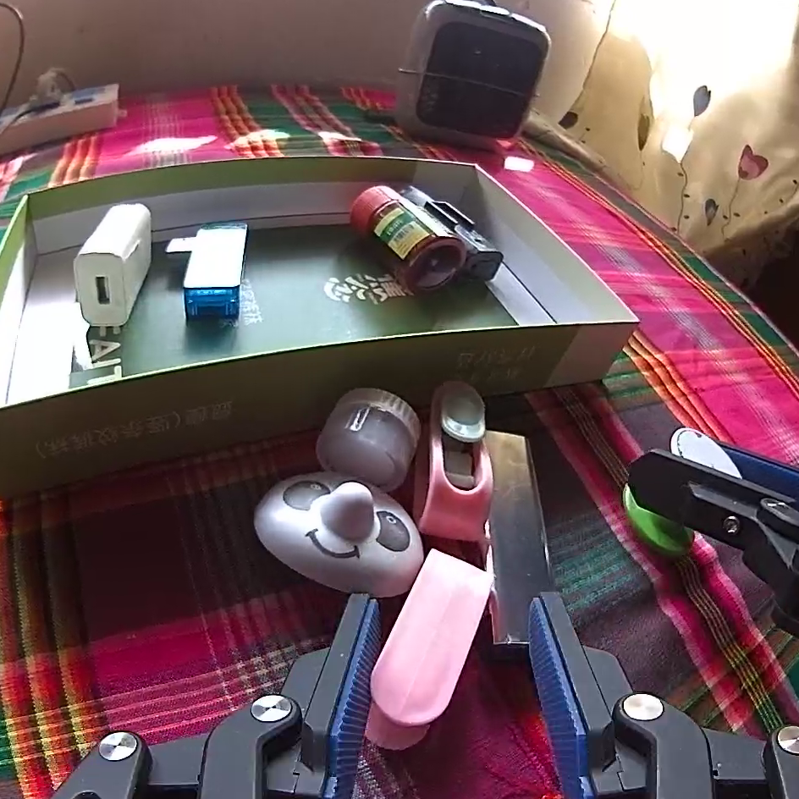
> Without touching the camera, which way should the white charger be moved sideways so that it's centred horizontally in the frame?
right
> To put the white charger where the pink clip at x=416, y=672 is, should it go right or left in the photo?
right
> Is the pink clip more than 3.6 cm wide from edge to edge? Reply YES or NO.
NO
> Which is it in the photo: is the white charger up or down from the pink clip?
up
